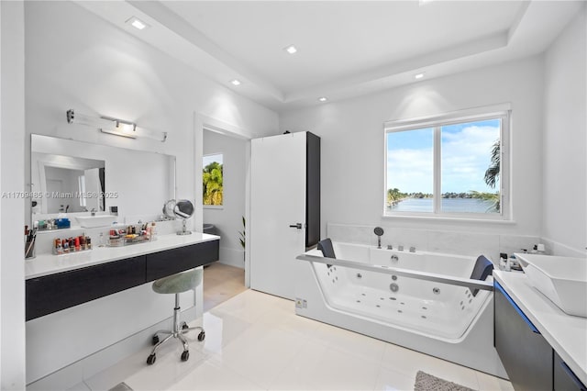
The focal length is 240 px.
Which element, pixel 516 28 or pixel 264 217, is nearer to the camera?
pixel 516 28

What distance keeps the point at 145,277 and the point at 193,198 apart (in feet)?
3.40

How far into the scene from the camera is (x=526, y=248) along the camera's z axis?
2.39m

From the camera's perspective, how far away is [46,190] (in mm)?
1637

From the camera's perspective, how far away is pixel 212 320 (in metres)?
2.55

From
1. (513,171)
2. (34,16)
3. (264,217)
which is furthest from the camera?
(264,217)

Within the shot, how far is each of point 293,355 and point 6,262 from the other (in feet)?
6.37

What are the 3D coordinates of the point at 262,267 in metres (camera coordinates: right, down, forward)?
(-0.43, 1.01, 3.35)

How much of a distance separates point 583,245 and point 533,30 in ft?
5.78

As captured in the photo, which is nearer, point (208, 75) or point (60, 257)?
point (60, 257)

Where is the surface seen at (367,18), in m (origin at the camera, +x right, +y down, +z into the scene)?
(0.63, -1.51, 2.04)

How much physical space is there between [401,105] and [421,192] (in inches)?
44.7

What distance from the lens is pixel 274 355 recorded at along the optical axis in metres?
2.02

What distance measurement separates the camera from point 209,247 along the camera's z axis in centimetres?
224

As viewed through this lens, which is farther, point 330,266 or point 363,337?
point 330,266

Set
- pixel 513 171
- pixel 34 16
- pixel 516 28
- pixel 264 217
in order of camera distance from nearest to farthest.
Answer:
pixel 34 16
pixel 516 28
pixel 513 171
pixel 264 217

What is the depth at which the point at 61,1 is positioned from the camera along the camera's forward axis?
1658 mm

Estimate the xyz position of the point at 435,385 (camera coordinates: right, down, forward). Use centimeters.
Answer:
(100, 134, 168)

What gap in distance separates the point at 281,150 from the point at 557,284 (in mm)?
2759

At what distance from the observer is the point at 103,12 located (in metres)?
1.78

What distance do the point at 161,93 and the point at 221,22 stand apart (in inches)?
33.8

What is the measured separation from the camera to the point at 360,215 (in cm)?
327

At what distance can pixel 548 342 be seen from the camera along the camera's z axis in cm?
97
